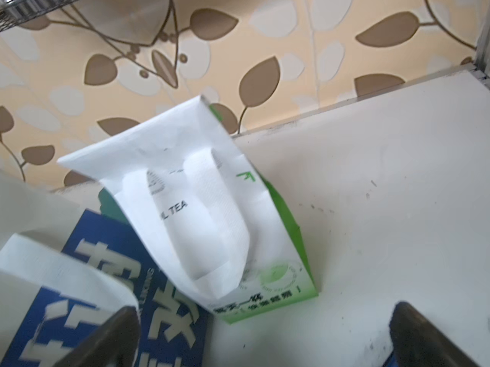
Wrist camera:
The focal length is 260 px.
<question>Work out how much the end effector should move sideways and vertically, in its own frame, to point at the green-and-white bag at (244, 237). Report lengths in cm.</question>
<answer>Shift 1.6cm left and 6.1cm down.</answer>
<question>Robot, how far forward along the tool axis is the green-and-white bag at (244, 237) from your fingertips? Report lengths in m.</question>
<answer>It's 0.120m.</answer>
